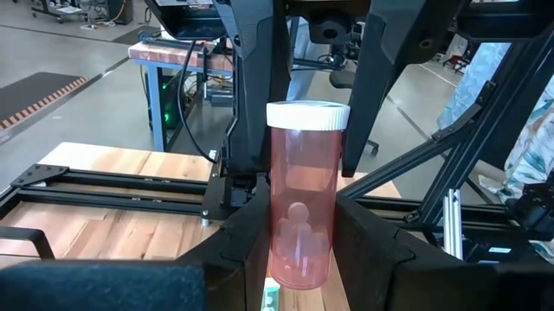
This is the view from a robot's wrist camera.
Prompt: From the viewpoint of this shot, is the point at (124, 100) under 1 m away?
Response: No

Prompt: Measure how far the point at (196, 192) and the pink-red bottle at (299, 207) are from each other.
Response: 0.47 m

Prompt: Find the distance between the pink-red bottle at (299, 207) and the camera.
Response: 0.09 m

Prompt: Report the point-to-point distance between the point at (124, 100) and the point at (243, 193).
Response: 2.67 m

Prompt: Any idea how far the point at (487, 54) is from the point at (283, 277)?
Response: 3.30 m

Prompt: Depth comparison between the point at (125, 115) and the point at (283, 277): which is farther?
Response: The point at (125, 115)

Prompt: Need the camera-distance difference: the point at (487, 54) minus the point at (196, 192).
Response: 2.04 m

